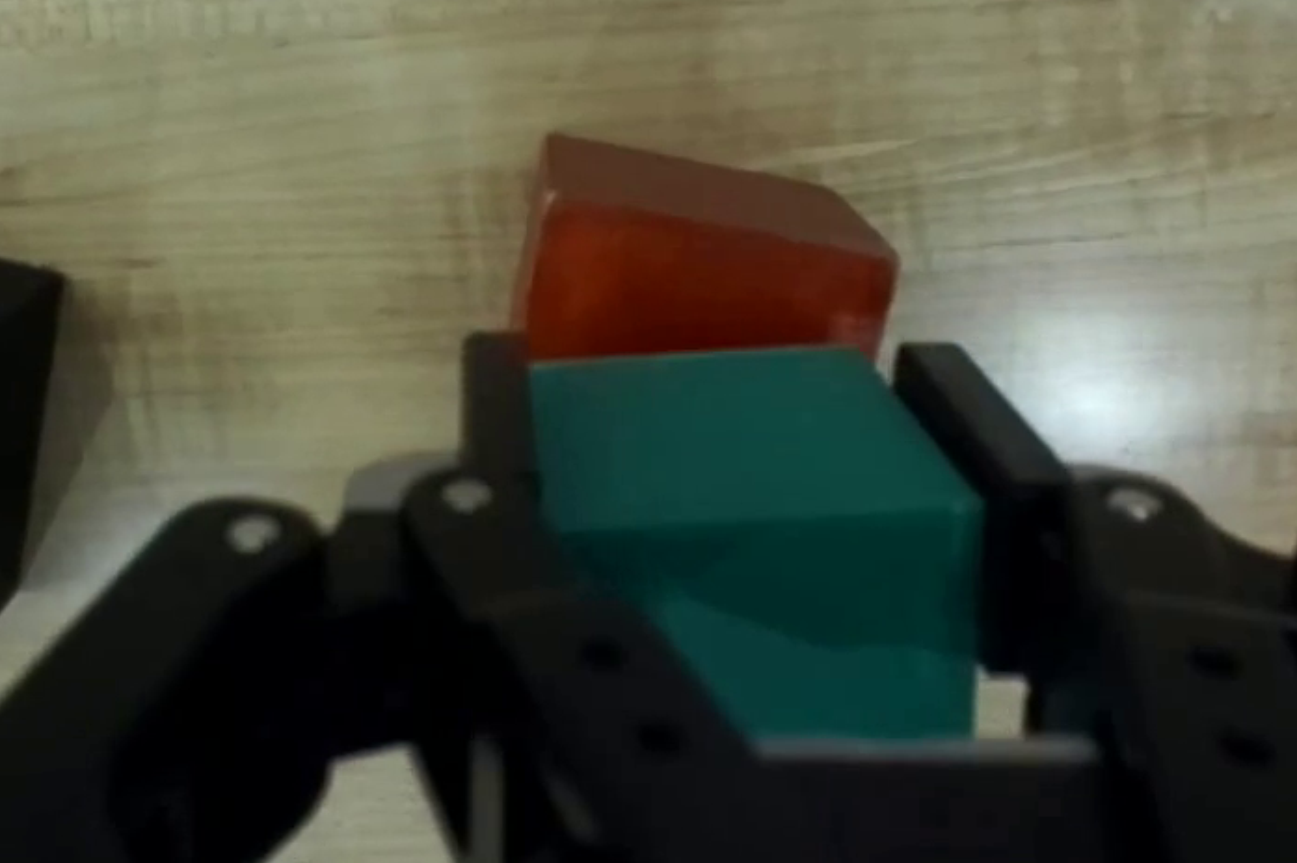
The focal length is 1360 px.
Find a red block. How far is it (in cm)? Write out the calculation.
Location: (691, 255)
Opposite edges: (527, 242), (888, 308)
Apparent span = sqrt((888 - 527)^2 + (308 - 242)^2) = 367 px
Actual span: about 4.8 cm
Distance = focal length * actual span / apparent span = 1360 * 4.8 / 367 = 17.8 cm
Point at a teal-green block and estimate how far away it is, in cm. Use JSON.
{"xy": [758, 497], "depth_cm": 14.1}
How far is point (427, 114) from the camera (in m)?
0.23
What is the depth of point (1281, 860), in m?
0.07
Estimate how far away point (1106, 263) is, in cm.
23.4
